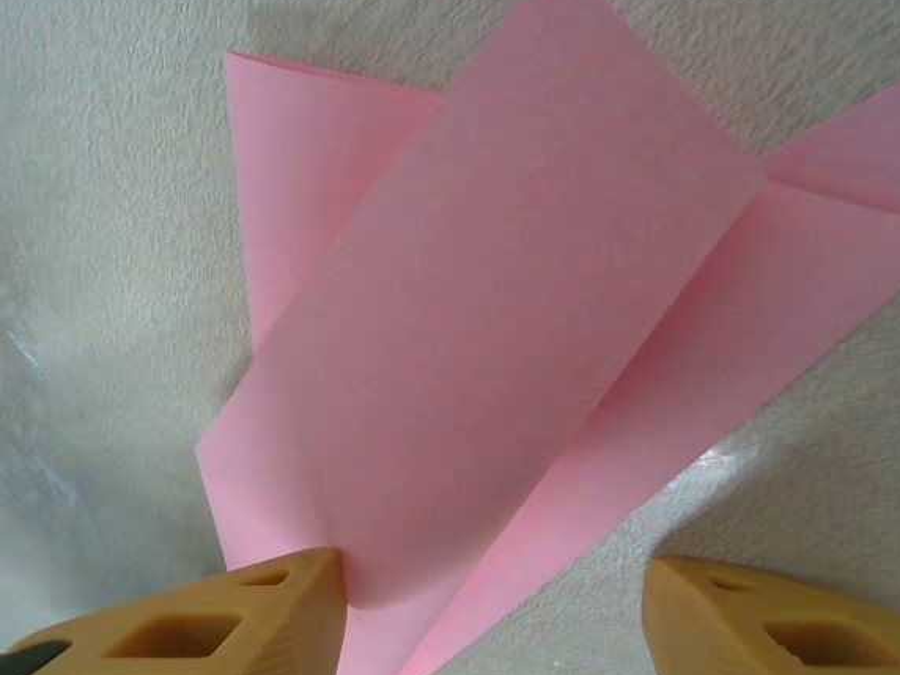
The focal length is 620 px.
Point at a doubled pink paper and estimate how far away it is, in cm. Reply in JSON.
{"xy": [815, 254], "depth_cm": 5.9}
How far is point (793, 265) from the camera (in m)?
0.060
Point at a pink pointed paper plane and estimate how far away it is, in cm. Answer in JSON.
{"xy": [529, 284], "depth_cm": 6.8}
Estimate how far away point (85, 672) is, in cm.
5.9
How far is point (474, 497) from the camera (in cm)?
8.4
